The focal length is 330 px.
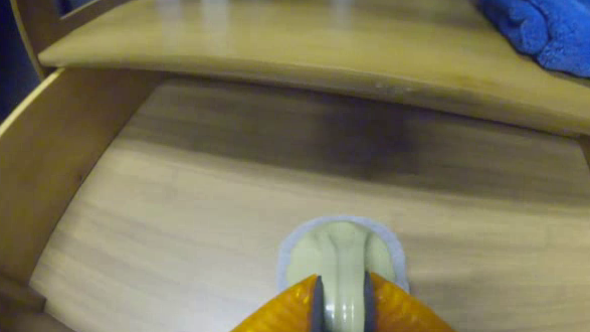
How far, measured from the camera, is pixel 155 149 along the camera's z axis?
0.985ft

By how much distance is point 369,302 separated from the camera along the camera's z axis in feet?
0.38

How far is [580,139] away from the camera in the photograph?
26.1 cm

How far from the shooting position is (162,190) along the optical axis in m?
0.27

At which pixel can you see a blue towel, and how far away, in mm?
[575, 29], 125 mm

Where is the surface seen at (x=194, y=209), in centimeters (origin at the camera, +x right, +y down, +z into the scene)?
(-8.1, 4.0, 25.4)

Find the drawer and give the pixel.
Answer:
(28,174)

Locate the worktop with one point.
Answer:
(300, 38)

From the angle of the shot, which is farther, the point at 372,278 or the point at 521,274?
the point at 521,274

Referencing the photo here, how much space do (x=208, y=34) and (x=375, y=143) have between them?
0.17 m

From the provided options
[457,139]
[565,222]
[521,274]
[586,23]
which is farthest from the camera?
[457,139]

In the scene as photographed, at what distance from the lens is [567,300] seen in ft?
0.54

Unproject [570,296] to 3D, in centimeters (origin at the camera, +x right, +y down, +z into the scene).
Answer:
(20.5, 12.1, 16.7)

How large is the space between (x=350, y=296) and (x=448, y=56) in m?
0.15

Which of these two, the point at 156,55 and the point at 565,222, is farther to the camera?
the point at 565,222

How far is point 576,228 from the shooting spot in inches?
7.99

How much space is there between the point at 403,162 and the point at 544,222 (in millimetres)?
139

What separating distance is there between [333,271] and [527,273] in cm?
16.5

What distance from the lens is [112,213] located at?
255 mm

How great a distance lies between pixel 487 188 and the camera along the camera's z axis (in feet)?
0.79
